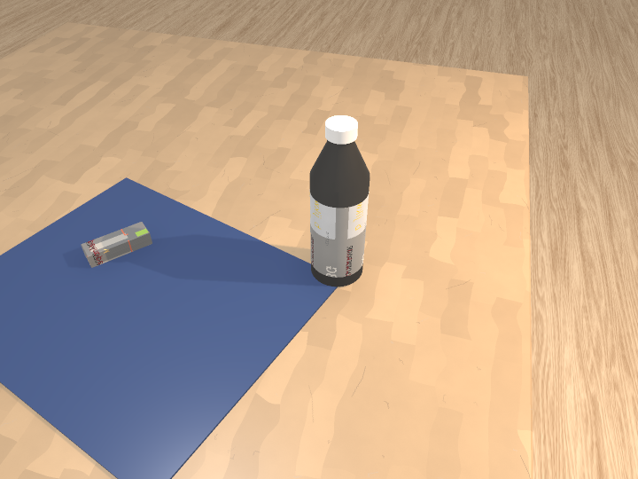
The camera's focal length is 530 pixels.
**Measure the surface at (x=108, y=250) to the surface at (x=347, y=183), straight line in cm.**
29.6

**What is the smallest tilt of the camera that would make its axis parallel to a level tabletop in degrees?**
42

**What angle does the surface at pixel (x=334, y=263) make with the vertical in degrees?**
0

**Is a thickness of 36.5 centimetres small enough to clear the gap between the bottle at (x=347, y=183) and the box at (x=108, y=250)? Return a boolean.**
false

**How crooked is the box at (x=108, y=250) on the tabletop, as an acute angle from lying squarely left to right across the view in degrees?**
35

